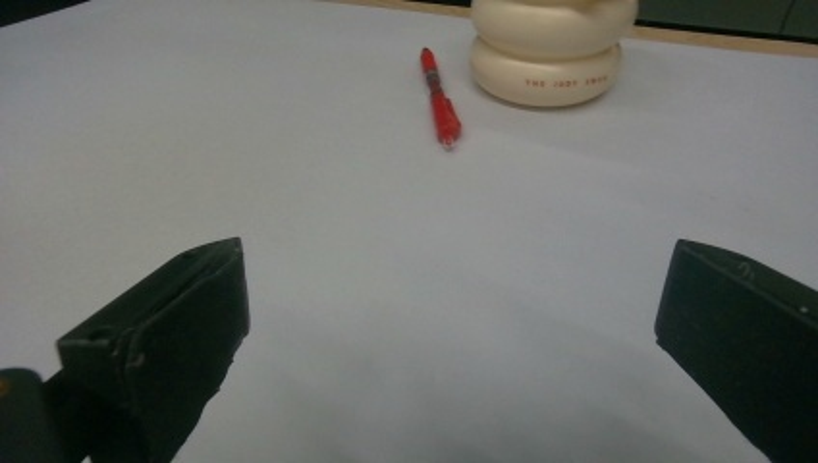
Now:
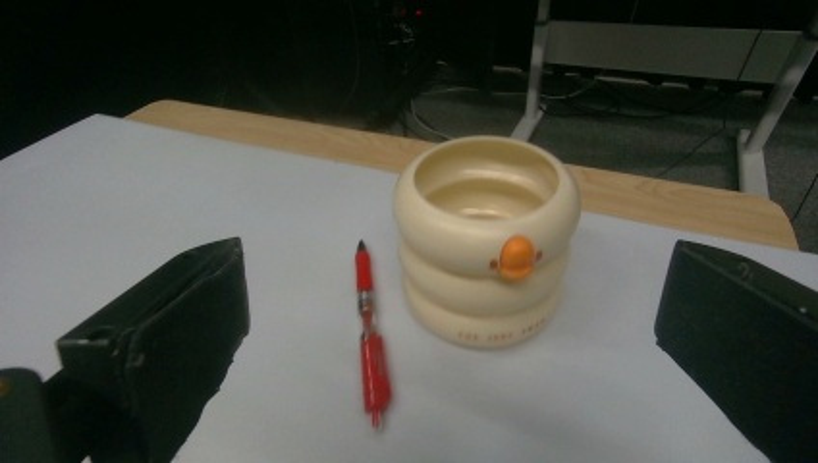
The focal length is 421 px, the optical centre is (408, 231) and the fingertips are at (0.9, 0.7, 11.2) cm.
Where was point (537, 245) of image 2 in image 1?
out of view
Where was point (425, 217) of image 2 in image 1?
out of view
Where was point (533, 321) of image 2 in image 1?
[597, 74]
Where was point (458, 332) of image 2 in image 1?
[525, 80]
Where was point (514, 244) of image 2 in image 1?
out of view
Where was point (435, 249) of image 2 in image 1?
out of view
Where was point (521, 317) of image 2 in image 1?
[586, 66]
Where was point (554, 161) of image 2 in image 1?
out of view
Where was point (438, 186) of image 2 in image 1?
out of view
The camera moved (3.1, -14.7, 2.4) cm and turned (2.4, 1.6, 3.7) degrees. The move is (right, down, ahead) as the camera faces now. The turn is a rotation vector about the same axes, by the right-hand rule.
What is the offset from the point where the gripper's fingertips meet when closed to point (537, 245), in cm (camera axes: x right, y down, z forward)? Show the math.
In image 1: out of view, so can't triangulate
Estimated depth ~ 20.0 cm
Right of the camera = (x - centre x) * depth / focal length = (537 - 408) * 20.0 / 421 = 6.1 cm
Down from the camera = (y - centre y) * depth / focal length = (245 - 231) * 20.0 / 421 = 0.7 cm
Offset = (right, down, depth) - fingertips = (6.1, 0.7, 20.0) - (0.9, 0.7, 11.2) = (5.2, 0.0, 8.8) cm
Is that point where the fingertips would close? no
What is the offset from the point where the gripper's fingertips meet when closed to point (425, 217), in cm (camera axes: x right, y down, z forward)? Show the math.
In image 1: out of view, so can't triangulate
Estimated depth ~ 21.2 cm
Right of the camera = (x - centre x) * depth / focal length = (425 - 408) * 21.2 / 421 = 0.9 cm
Down from the camera = (y - centre y) * depth / focal length = (217 - 231) * 21.2 / 421 = -0.7 cm
Offset = (right, down, depth) - fingertips = (0.9, -0.7, 21.2) - (0.9, 0.7, 11.2) = (0.0, -1.4, 10.0) cm
Is that point where the fingertips would close? no
